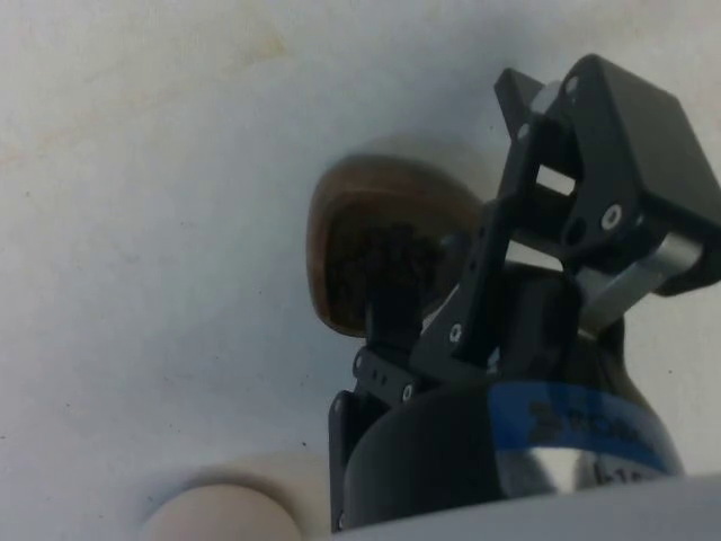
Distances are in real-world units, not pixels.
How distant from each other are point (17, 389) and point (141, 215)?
0.160 metres

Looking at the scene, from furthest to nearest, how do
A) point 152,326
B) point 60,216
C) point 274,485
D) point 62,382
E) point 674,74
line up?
point 274,485, point 62,382, point 152,326, point 60,216, point 674,74

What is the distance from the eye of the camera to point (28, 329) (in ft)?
1.162

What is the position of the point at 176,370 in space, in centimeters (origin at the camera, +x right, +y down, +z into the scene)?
(-10.1, 4.7, 37.2)

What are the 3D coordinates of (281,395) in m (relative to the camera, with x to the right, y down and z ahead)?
(-0.046, 0.063, 0.382)

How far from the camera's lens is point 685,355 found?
34.5 cm

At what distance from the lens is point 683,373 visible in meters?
0.355

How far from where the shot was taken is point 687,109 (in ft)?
0.829

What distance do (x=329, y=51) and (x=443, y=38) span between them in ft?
0.132

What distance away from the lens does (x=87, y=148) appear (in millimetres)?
277

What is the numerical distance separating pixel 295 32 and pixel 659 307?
8.14 inches

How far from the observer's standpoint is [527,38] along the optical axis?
0.780ft

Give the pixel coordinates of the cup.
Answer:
(377, 254)

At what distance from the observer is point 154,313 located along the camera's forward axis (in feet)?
1.122

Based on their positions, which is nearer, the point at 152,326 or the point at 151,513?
the point at 152,326

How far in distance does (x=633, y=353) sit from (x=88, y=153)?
270 mm

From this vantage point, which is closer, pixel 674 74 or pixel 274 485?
pixel 674 74

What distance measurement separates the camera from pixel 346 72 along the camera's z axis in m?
0.249
